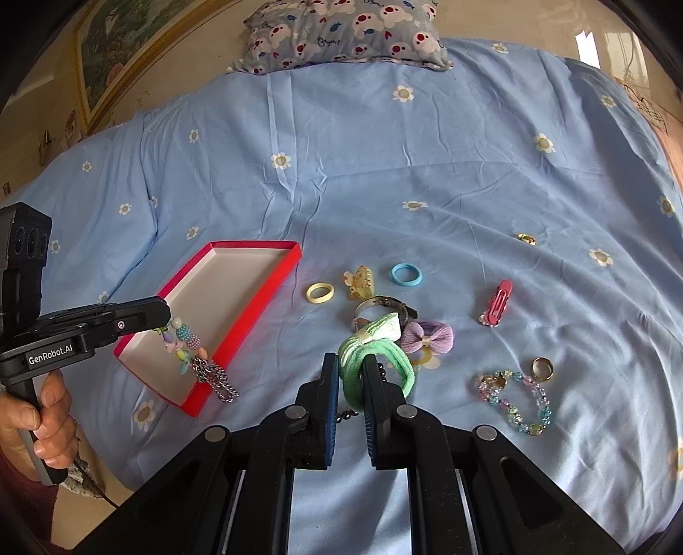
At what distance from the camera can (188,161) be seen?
1.987 feet

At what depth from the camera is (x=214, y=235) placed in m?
0.589

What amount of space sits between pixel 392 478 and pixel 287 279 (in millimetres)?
300

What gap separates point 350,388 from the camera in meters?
0.116

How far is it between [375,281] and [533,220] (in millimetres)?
292

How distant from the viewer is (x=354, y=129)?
0.509 metres

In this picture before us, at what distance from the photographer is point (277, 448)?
63 mm

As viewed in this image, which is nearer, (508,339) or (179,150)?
(508,339)

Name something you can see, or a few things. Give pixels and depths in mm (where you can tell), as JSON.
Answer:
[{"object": "green hair tie", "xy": [386, 351]}, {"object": "beaded charm chain", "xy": [190, 346]}, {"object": "red box", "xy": [239, 273], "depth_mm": 408}]

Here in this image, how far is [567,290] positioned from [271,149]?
2.071 feet

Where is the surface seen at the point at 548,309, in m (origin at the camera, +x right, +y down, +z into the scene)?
(0.213, 0.017, 0.217)

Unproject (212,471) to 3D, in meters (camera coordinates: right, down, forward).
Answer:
(-0.036, 0.047, 0.051)

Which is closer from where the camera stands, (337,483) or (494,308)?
(337,483)

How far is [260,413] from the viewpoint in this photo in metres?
0.213

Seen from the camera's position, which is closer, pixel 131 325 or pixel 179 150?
pixel 131 325

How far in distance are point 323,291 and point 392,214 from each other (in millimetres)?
197

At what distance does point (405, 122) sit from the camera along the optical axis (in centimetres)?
47.6

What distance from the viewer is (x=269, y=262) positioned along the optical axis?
0.410m
